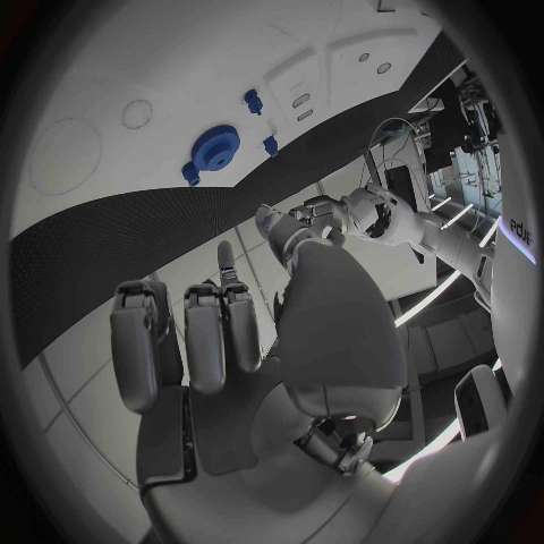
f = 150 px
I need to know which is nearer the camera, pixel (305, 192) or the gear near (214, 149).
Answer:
the gear near (214, 149)
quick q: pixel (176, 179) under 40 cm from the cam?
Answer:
yes
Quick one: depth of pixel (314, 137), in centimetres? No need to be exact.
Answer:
29 cm
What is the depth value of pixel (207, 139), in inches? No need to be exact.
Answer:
5 in
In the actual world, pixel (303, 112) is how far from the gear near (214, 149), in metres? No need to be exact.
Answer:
0.13 m
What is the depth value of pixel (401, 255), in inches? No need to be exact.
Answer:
45 in
